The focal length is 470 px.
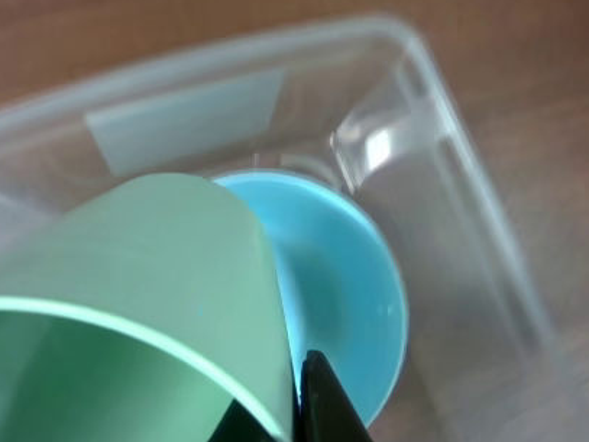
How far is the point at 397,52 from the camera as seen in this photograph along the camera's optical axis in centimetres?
30.3

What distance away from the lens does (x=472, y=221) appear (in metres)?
0.291

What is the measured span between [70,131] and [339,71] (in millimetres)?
173

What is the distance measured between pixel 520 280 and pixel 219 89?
0.217 m

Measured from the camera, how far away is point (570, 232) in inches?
11.90

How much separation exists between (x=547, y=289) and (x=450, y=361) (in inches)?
3.17

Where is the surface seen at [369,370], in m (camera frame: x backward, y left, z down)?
(-0.202, -0.032, 0.063)

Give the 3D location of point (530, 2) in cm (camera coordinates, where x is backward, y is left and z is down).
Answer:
(-33.2, -17.1, -15.8)

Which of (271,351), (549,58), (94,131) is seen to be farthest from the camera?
(549,58)

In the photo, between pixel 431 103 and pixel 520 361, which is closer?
pixel 520 361

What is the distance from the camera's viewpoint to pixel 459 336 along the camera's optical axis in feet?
0.903

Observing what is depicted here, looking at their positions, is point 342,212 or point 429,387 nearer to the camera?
point 342,212

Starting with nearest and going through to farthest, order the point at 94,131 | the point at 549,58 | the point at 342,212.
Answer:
the point at 94,131, the point at 342,212, the point at 549,58

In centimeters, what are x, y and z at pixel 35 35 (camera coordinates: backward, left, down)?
(-26.2, 14.7, -10.5)

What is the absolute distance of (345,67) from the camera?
294mm

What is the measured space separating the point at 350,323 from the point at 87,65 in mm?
203

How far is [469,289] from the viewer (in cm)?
28.2

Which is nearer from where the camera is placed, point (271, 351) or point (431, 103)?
point (271, 351)

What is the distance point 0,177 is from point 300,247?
0.129 m

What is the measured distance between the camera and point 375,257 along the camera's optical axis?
0.669 feet

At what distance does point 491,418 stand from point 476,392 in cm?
1.6

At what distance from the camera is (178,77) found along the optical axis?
0.587 feet

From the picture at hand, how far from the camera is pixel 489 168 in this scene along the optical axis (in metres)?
0.300
